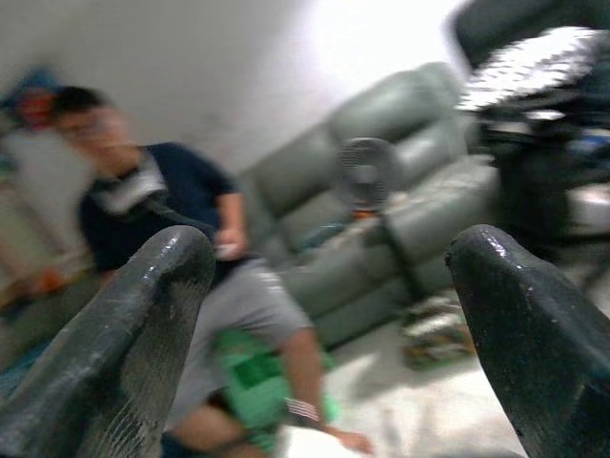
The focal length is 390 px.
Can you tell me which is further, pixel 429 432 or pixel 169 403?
pixel 429 432

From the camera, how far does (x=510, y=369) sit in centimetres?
7.6

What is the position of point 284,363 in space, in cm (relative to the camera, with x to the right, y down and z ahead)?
(-5.3, 36.3, 99.5)

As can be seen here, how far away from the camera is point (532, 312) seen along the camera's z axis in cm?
6.8

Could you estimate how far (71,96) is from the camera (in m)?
0.922

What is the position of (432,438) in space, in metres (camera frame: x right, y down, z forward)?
(0.340, 0.571, 1.007)

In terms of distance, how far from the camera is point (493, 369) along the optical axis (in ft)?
0.270

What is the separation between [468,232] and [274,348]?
3.219 ft

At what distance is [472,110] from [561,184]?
0.327 m

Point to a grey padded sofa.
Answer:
(382, 230)

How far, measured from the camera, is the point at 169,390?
0.254 feet

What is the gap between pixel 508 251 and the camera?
0.081 m

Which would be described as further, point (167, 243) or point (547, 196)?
point (547, 196)

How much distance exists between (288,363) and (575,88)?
1012mm

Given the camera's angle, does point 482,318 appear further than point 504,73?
No

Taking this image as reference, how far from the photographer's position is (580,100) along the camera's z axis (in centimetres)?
94.3

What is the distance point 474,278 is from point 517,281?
1.6 cm

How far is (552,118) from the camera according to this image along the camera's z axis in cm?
94.0

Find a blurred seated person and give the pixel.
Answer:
[249,303]
